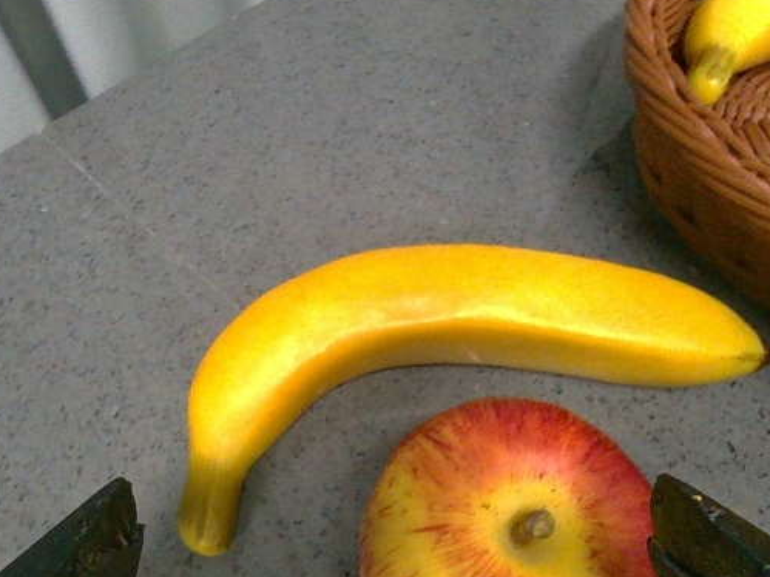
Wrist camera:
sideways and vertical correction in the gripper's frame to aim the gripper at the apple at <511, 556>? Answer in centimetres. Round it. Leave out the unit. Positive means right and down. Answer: (3, 3)
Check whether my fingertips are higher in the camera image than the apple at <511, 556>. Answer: yes
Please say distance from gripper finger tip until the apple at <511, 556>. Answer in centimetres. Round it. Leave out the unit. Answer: 4
